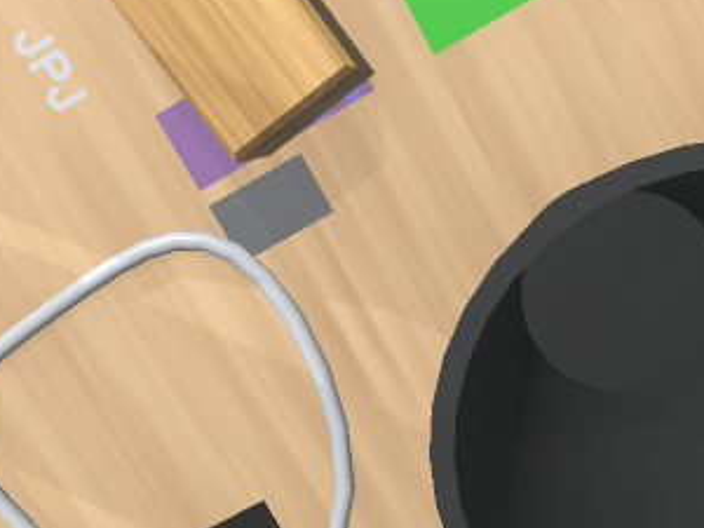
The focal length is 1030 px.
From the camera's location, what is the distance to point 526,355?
0.216 metres

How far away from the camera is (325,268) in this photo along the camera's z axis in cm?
24.1

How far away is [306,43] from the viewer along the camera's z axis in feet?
0.655

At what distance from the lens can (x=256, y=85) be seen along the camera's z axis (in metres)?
0.202

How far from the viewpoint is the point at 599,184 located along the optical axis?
4.62 inches

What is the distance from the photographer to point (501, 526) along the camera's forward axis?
0.140 meters

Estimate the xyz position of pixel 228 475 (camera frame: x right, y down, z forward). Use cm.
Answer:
(-3.0, 5.2, 25.1)

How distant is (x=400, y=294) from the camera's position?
23.9 cm

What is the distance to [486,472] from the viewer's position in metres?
0.145

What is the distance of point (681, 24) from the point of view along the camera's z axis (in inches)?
8.75
